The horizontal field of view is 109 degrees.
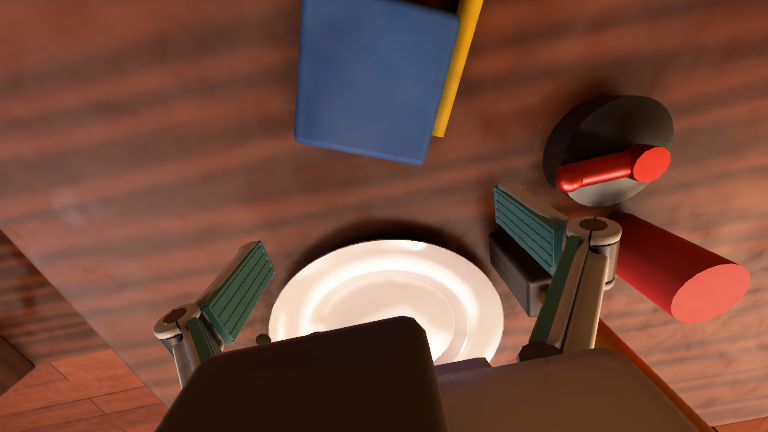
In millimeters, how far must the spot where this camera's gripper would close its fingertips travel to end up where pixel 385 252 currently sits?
93

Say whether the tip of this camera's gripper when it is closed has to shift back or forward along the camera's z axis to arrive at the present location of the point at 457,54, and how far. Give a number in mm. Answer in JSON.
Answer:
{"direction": "forward", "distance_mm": 23}

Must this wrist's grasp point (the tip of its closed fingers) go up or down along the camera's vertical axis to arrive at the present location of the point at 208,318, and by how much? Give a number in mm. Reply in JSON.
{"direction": "down", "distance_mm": 37}

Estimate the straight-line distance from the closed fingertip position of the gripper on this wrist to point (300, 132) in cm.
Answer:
9.1

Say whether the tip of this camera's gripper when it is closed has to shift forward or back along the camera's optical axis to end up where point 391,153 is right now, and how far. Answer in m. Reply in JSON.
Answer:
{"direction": "forward", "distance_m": 0.032}

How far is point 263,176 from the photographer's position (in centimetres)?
24.2

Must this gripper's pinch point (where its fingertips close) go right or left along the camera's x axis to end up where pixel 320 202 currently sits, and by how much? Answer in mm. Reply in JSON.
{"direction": "left", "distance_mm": 55}

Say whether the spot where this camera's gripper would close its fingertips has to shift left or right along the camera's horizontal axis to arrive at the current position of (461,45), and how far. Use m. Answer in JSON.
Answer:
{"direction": "right", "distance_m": 0.058}

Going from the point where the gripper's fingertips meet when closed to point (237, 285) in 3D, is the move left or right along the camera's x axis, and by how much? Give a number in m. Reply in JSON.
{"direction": "left", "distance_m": 0.072}

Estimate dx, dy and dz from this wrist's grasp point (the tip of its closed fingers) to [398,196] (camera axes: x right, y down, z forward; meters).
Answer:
(0.017, -0.027, 0.084)

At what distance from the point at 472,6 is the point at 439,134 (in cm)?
8.4

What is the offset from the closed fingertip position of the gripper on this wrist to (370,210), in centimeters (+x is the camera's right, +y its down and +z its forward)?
(-0.9, -1.4, 8.8)

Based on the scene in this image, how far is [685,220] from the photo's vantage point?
0.931ft

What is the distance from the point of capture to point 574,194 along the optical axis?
0.23m

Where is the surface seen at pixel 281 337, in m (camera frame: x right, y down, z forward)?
(-0.112, 0.132, 0.299)

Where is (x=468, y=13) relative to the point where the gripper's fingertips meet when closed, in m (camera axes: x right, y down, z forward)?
(0.060, -0.145, 0.013)

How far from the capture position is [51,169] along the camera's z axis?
0.23 meters

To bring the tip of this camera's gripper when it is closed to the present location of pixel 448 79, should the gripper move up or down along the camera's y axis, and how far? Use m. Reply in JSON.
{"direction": "up", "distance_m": 0.109}
